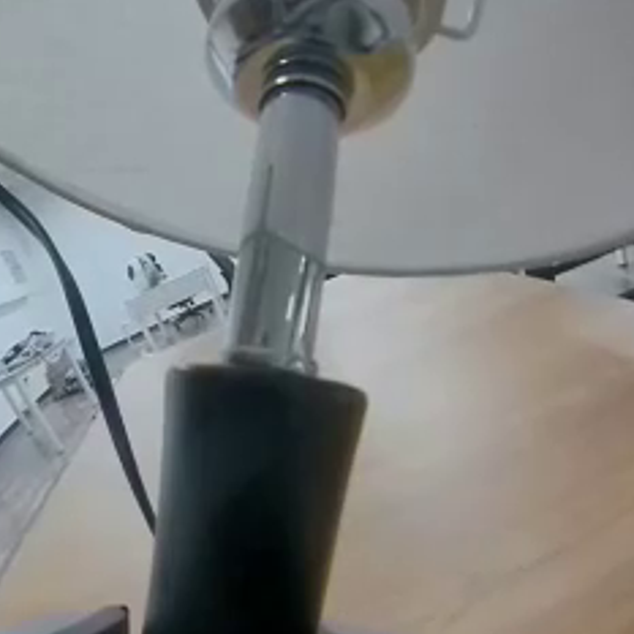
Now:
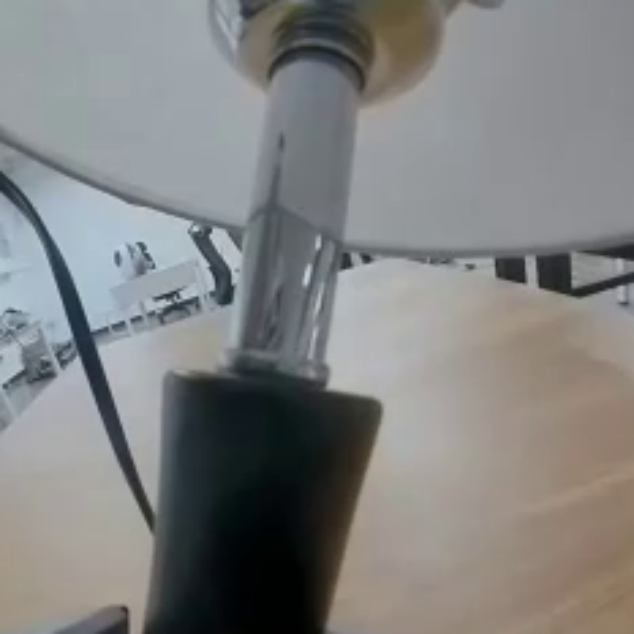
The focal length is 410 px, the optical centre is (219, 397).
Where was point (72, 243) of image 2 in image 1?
[82, 262]
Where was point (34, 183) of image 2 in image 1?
[46, 210]
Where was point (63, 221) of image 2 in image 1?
[74, 243]
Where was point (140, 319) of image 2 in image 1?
[157, 328]
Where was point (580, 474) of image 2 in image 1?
[528, 409]
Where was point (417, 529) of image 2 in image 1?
[423, 451]
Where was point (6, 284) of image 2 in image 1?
[23, 307]
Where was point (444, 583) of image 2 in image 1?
[441, 476]
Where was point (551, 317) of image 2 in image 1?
[523, 300]
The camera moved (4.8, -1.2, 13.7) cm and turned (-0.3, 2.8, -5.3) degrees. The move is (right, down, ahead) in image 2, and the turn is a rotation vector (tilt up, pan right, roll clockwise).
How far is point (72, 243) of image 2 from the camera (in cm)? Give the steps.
In image 1: (82, 262)
Lens distortion: too large to triangulate
Depth by eye ≈ 468.5 cm
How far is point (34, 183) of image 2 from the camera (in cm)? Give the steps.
In image 1: (46, 210)
Lens distortion: too large to triangulate
Depth by eye ≈ 447.9 cm
